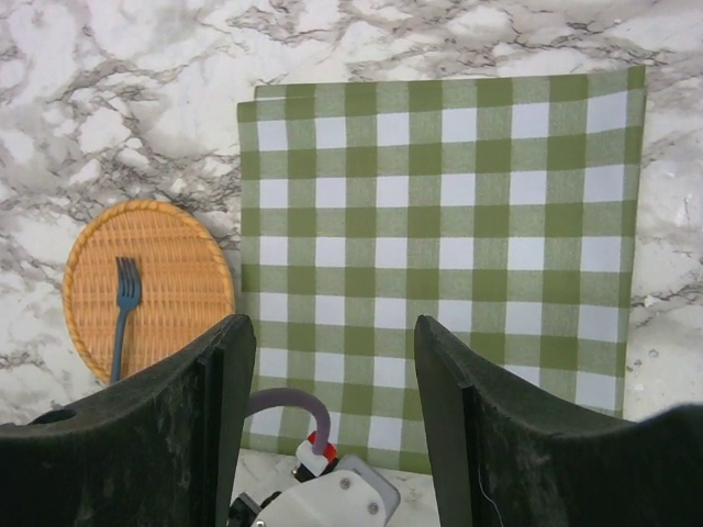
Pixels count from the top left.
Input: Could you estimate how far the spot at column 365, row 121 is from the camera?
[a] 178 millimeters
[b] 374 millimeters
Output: b
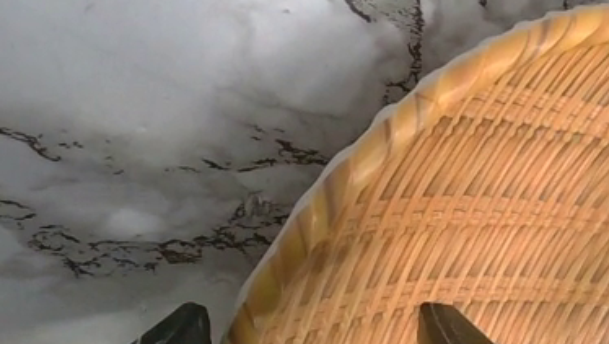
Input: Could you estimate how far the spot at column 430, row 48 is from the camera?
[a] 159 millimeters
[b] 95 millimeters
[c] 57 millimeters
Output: a
